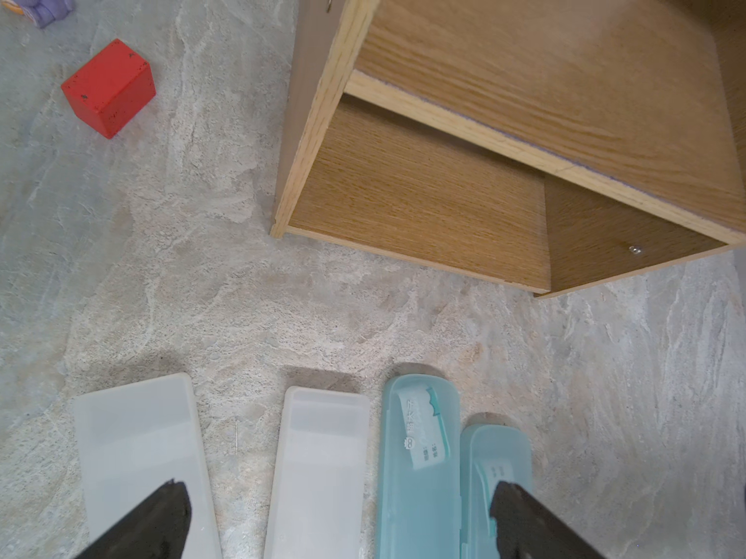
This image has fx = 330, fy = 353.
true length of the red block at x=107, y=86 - 6 cm
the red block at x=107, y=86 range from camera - 24 cm
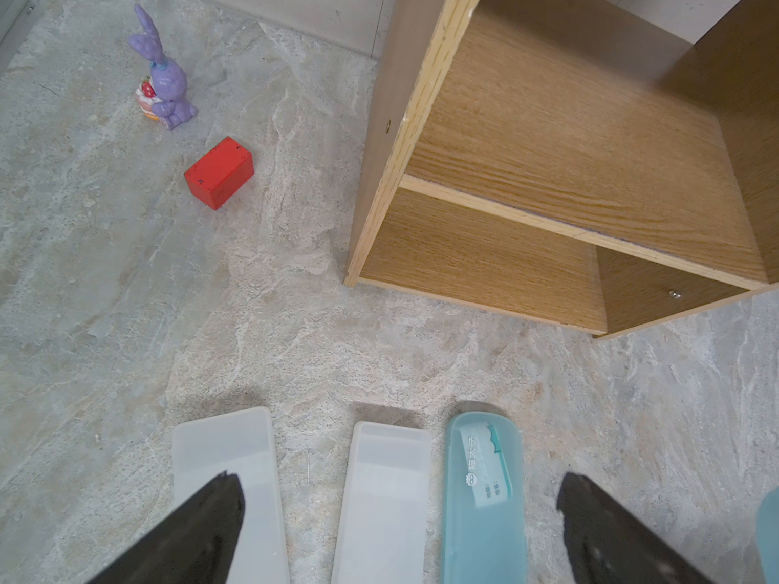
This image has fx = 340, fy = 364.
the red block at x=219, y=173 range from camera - 31 cm
